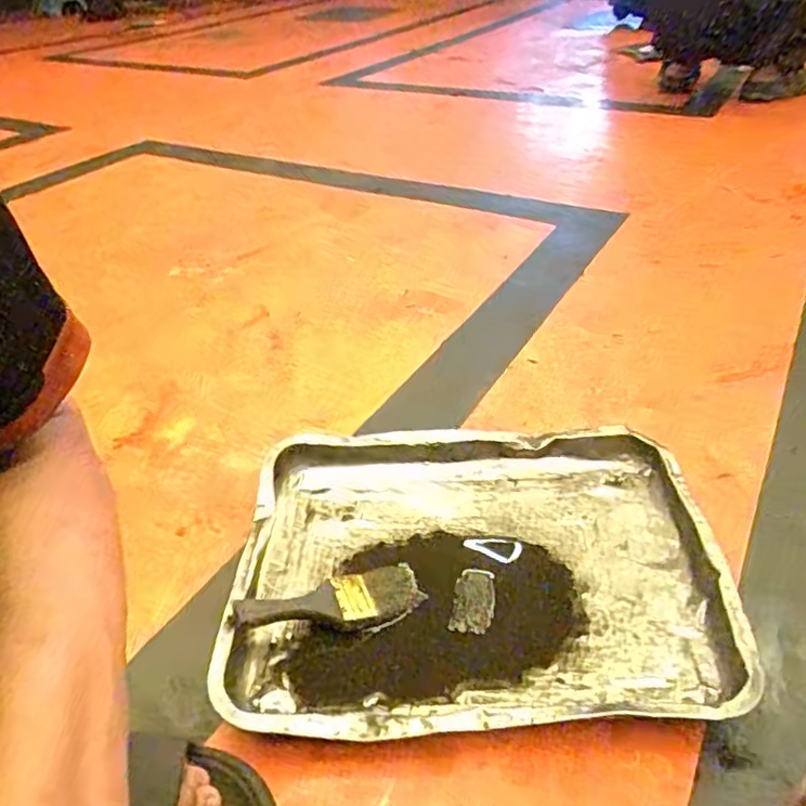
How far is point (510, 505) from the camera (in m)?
0.53
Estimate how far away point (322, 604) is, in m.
0.52
